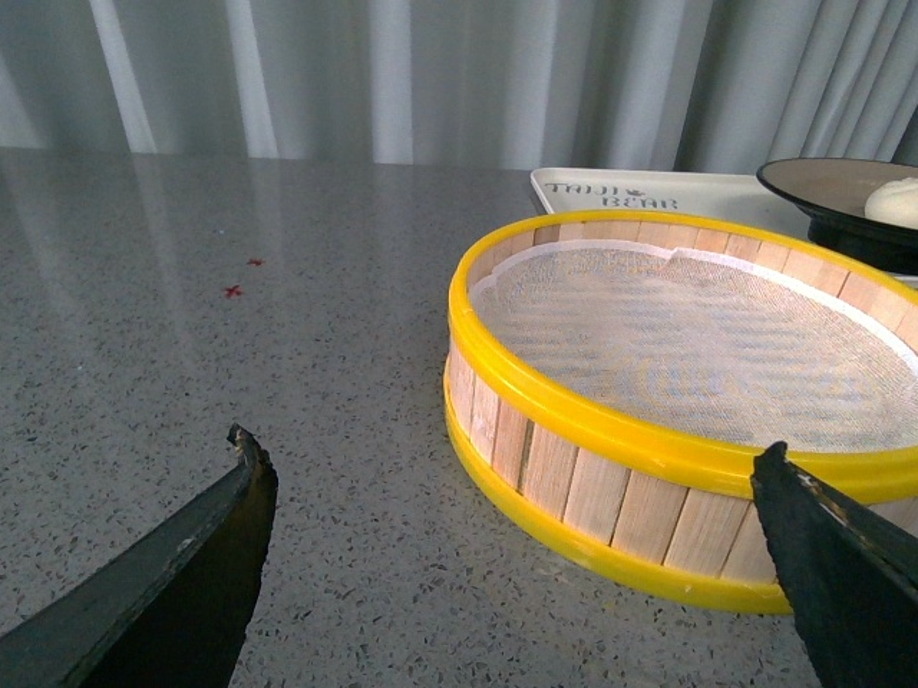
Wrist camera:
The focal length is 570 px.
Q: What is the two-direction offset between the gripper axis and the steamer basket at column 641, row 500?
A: right 5.0 centimeters, down 6.4 centimeters
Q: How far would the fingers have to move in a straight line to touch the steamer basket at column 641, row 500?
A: 9.9 centimeters
